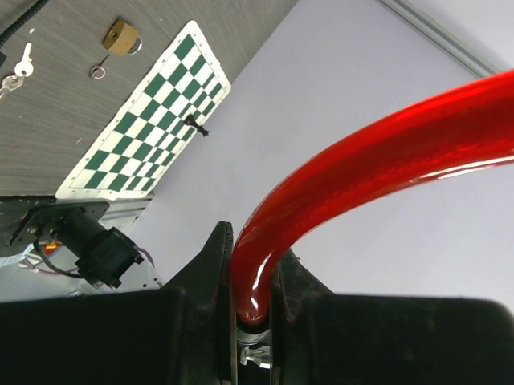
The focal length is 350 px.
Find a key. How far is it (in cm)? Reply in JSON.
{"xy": [12, 82], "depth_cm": 32.4}
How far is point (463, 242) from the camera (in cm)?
82.8
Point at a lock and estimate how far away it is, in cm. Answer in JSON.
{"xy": [120, 40], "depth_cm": 39.1}
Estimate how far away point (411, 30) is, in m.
0.83
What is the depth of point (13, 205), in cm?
44.8
